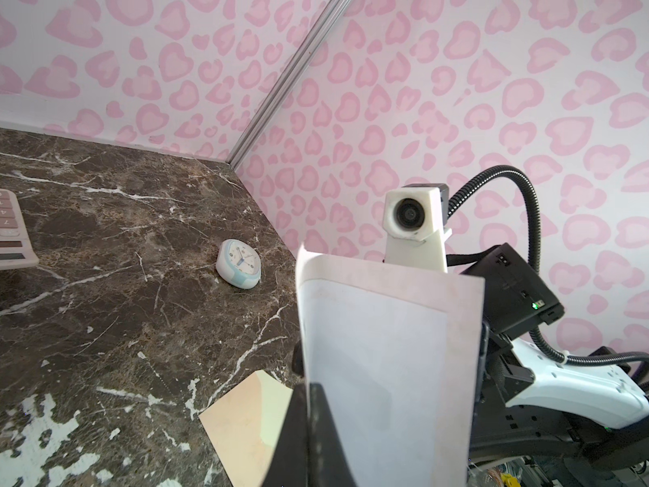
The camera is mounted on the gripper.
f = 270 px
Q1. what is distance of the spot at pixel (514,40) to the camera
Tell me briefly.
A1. Estimated at 59.3 centimeters.

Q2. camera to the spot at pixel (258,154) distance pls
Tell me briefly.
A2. The spot at pixel (258,154) sits about 85.9 centimeters away.

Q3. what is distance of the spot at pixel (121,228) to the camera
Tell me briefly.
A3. I'd say 43.7 centimeters.

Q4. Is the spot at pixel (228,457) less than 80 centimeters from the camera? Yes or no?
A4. yes

